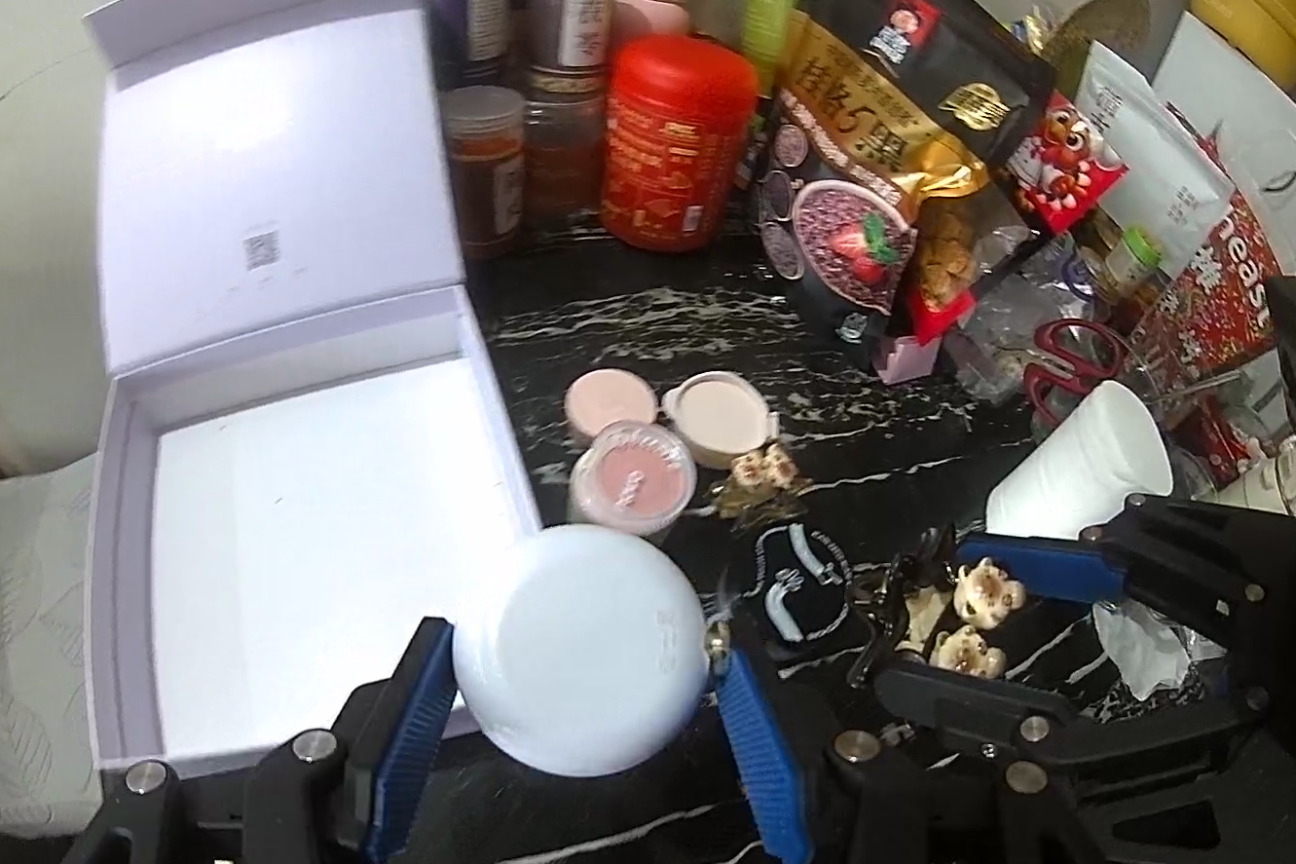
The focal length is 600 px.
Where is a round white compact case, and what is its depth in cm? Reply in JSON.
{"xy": [582, 668], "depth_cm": 10.2}
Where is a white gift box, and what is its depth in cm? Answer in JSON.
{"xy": [312, 470], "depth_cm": 31.4}
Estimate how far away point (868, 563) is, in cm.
32.3
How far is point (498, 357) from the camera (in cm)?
37.3
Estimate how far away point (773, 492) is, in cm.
30.6
